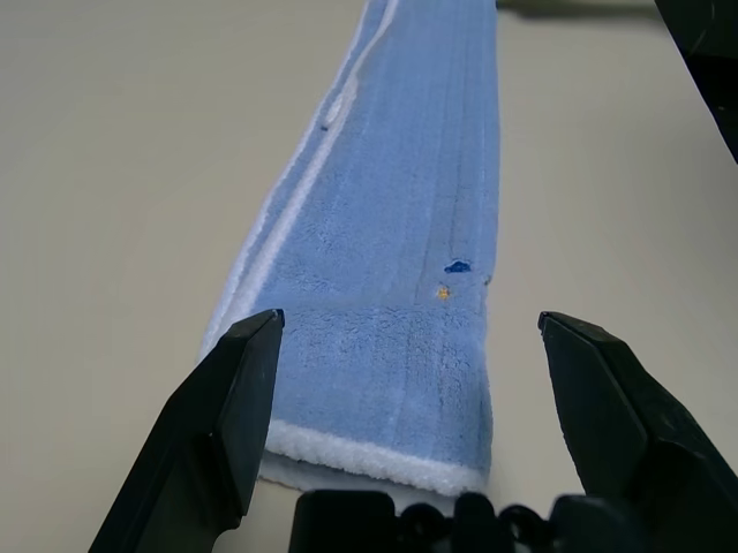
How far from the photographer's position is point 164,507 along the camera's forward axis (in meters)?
0.066

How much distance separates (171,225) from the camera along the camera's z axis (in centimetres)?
22.2

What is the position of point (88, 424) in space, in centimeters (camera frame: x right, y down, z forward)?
(-9.9, 5.1, 16.0)

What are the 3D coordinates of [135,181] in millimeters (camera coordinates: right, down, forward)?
(-124, -53, 241)

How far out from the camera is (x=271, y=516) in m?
0.144

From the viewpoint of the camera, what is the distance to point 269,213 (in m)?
0.221

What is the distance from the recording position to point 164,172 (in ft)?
0.809

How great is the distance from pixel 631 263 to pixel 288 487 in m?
0.181

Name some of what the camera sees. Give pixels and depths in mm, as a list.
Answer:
- small dark blue motif [458, 269]: 201 mm

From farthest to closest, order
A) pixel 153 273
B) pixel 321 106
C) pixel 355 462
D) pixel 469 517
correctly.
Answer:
pixel 321 106 → pixel 153 273 → pixel 355 462 → pixel 469 517

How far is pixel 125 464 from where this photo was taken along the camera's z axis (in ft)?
0.496

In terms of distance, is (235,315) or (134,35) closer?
(235,315)

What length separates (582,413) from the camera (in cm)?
9.4

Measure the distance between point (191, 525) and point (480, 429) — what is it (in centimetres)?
10.6

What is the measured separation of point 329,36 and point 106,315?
273 millimetres

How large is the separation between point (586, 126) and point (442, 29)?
0.146 metres

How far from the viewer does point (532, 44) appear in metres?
0.357

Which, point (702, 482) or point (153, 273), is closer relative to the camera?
point (702, 482)
